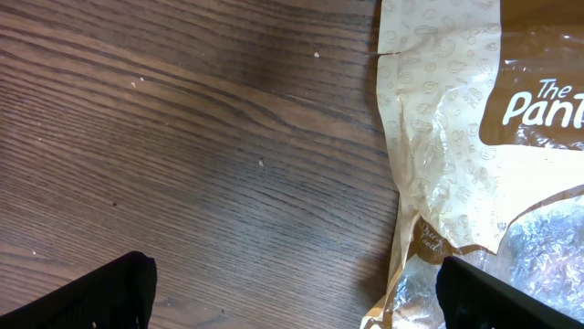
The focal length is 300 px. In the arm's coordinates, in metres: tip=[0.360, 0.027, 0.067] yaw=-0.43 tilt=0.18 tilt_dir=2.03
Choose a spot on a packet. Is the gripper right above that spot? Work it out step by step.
Packet: pixel (481, 63)
Where the gripper would land: (309, 181)
Error right in the picture ≈ 0.065 m
Error up in the picture ≈ 0.064 m
Picture right, in the arm's axes = (cos(yaw), sin(yaw)) = (cos(-0.43), sin(-0.43)) = (0.909, -0.417)
Picture up, in the arm's axes = (-sin(yaw), cos(yaw)) = (0.417, 0.909)
Move = error right × picture right + error up × picture up = 0.065 × (0.909, -0.417) + 0.064 × (0.417, 0.909) = (0.086, 0.031) m
Target = tip + move = (0.360, 0.027) + (0.086, 0.031) = (0.446, 0.058) m
Distance to move = √(0.086² + 0.031²) = 0.091 m
Lined up (within 0.02 m)? 0.091 ≥ 0.02, so no
